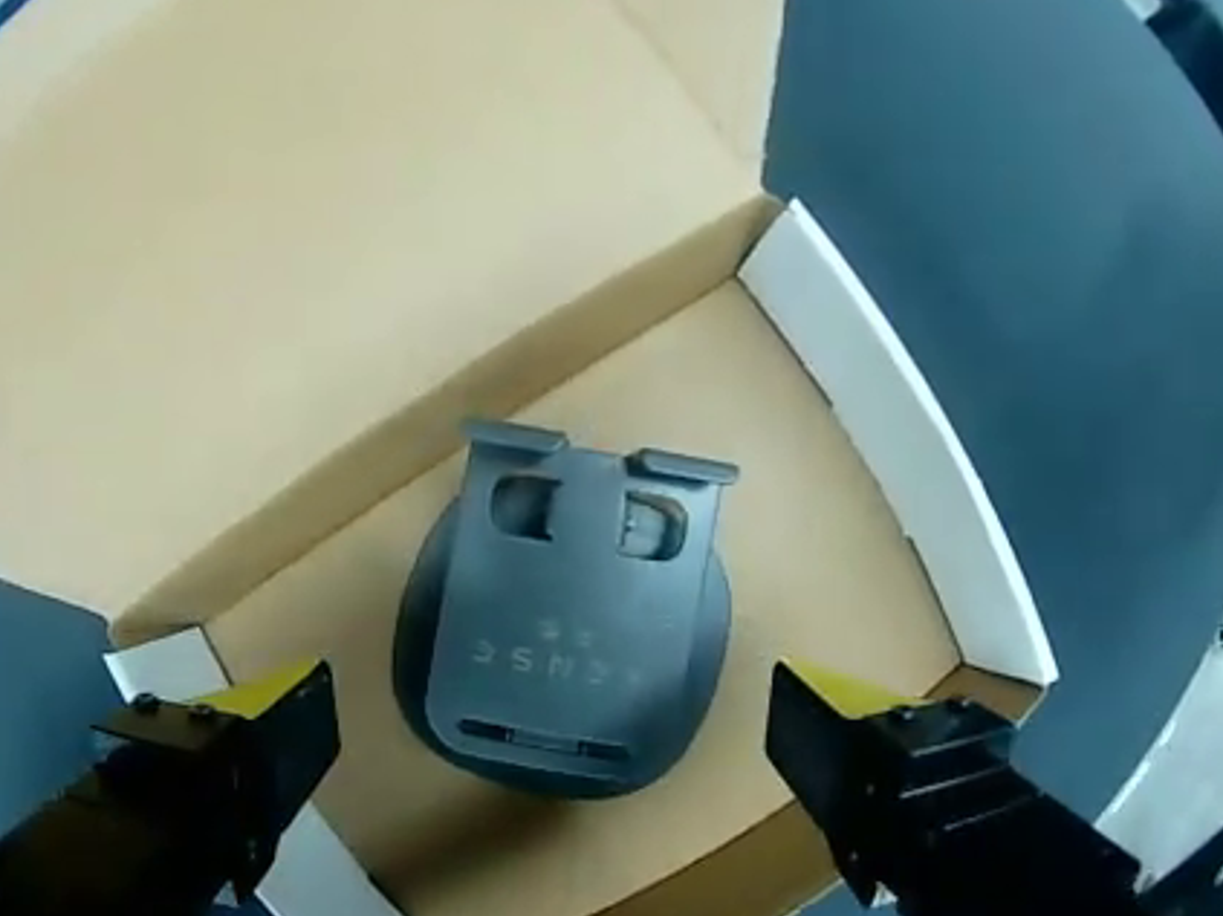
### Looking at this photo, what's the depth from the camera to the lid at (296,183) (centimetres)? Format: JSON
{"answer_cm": 12.0}

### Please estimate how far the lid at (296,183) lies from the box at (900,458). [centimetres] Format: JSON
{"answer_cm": 16.7}

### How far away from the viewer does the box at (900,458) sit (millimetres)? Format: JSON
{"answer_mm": 146}

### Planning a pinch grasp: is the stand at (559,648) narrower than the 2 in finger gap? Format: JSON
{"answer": false}

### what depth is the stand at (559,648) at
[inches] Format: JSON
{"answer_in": 5.5}

